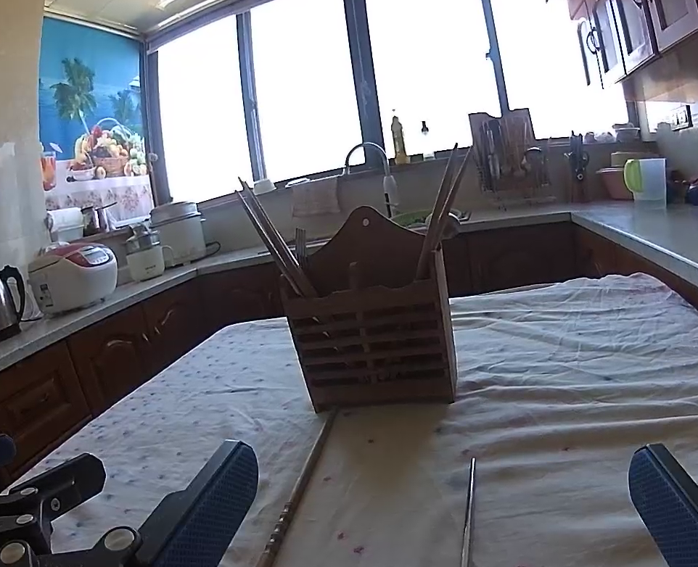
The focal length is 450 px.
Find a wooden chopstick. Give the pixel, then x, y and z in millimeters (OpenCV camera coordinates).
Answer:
(295, 503), at (-43, 151, 285)

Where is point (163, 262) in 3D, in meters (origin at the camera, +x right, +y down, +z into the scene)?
(-0.802, -0.097, 1.808)

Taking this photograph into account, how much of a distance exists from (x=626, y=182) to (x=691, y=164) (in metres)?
0.486

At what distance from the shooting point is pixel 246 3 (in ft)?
7.076

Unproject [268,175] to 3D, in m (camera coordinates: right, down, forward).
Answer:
(-0.450, -0.586, 2.372)

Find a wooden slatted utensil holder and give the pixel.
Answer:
(374, 344)

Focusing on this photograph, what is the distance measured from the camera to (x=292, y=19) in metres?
2.158

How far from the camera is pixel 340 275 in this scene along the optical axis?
0.447 m

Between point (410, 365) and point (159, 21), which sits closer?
point (410, 365)

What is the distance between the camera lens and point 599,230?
3.133ft

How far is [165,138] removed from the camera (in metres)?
2.493

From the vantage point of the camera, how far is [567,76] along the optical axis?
1.814 metres

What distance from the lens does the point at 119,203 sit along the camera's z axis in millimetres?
2188

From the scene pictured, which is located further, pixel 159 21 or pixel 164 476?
pixel 159 21

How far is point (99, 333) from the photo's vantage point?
1.220 m

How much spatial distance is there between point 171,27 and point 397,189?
1.845 m

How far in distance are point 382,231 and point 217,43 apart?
8.017 ft

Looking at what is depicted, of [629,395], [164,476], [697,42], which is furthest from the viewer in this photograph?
[697,42]
